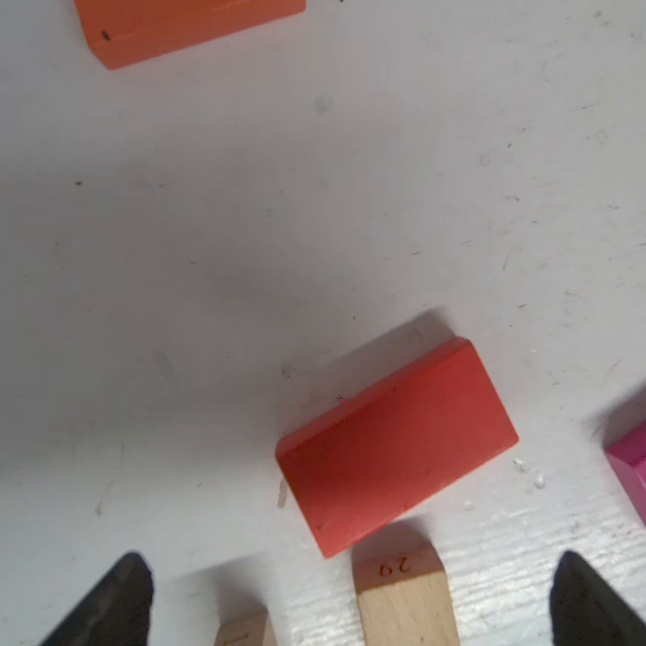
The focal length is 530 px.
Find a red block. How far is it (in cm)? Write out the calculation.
Location: (396, 444)
Edge pixels: (298, 503), (494, 388)
Span in pixels = √((494 − 298)² + (503 − 388)²) = 227 px
Actual span ≈ 6.0 cm
Distance from the camera = focal length × actual span ÷ span in pixels = 530 × 6.0 ÷ 227 = 14.0 cm
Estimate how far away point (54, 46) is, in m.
0.154
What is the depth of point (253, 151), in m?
0.156
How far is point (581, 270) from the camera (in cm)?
16.2
